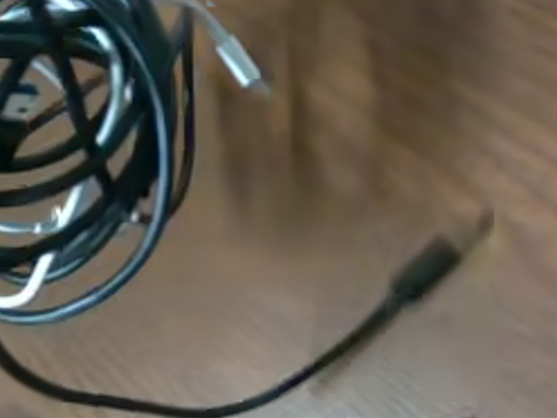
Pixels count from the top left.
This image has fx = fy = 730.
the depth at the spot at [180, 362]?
It's about 33.5 centimetres away.
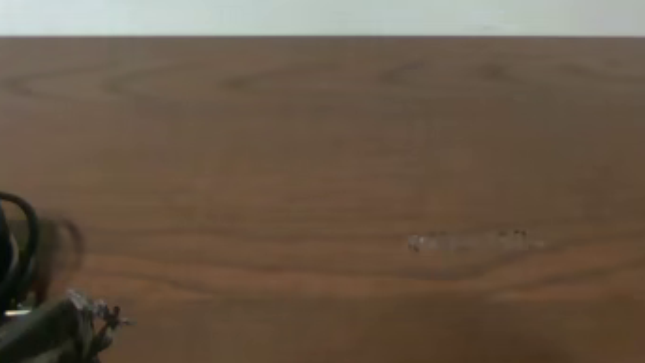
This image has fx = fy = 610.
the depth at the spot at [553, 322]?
It's about 30.4 centimetres away.
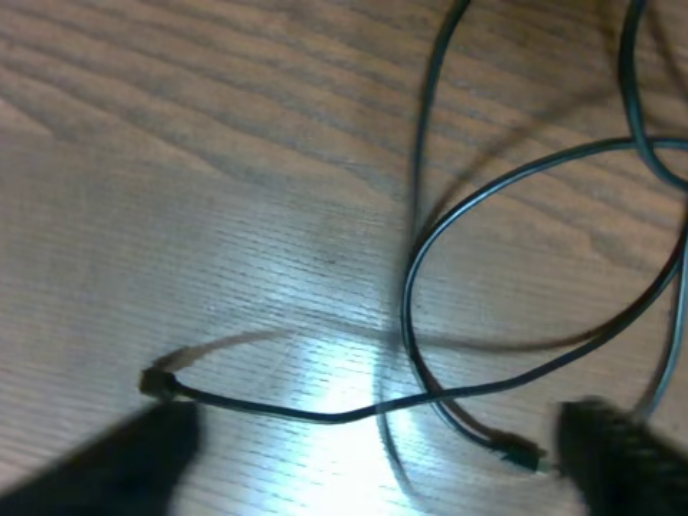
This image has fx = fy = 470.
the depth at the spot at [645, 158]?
It's about 18.9 centimetres away.
